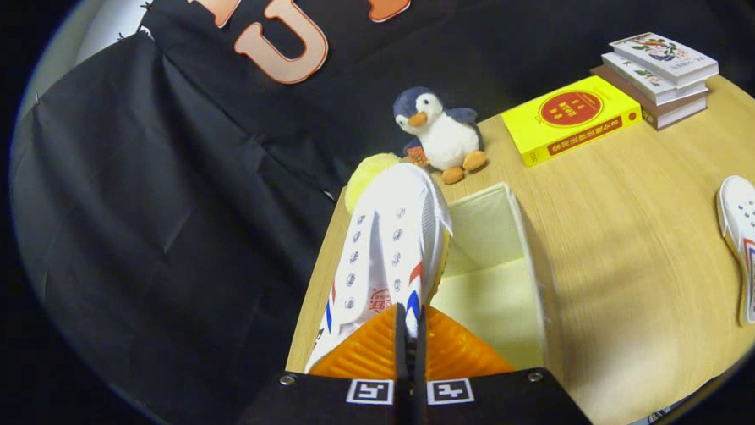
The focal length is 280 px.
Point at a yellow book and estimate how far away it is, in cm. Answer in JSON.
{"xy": [571, 118], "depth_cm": 44.9}
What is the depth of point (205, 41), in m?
0.647
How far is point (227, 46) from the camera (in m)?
0.674
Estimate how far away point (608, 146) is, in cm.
40.1
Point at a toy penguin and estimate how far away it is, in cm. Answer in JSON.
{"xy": [440, 130], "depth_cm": 54.0}
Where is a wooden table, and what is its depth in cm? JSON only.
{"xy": [637, 283], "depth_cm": 23.0}
